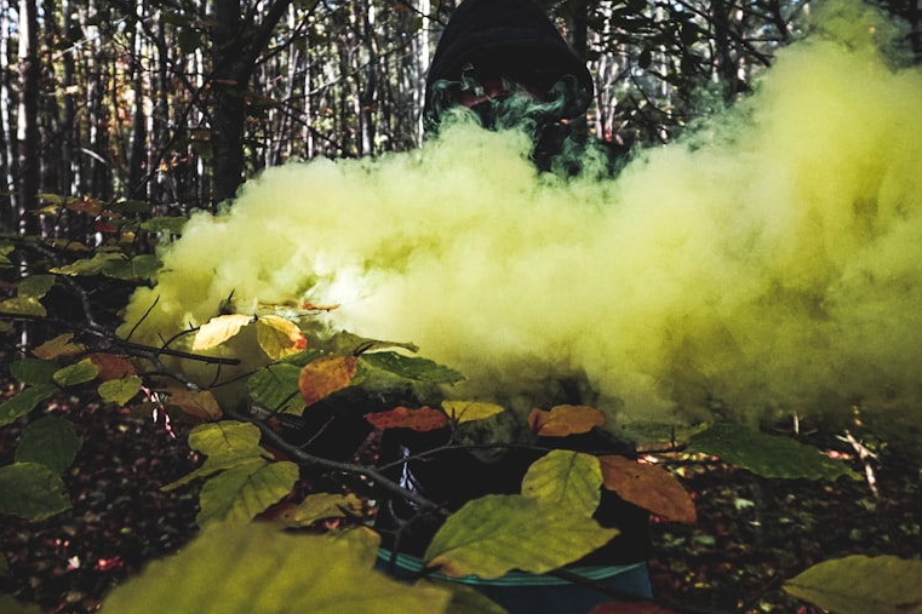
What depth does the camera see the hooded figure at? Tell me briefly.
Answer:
It's roughly 1.301 m from the lens.
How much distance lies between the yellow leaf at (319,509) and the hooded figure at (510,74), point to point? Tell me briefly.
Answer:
Approximately 1.003 m.
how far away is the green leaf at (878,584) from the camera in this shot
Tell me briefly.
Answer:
Looks like 0.303 m.
